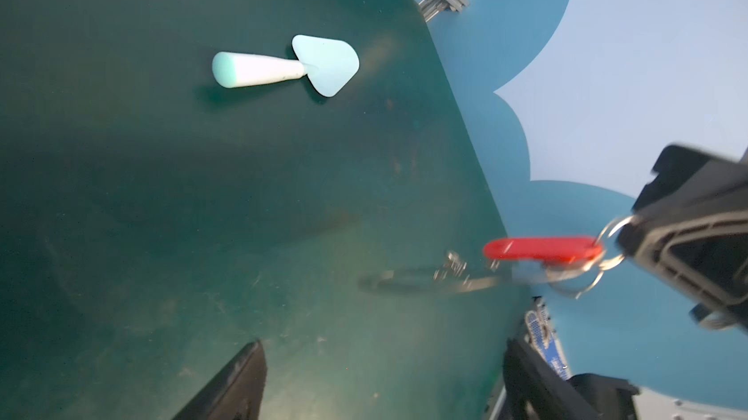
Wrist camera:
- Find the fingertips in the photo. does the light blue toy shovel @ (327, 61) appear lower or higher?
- Higher
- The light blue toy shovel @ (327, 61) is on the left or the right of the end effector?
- Left
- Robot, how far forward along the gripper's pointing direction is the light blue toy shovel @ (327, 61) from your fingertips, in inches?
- 12.3 inches
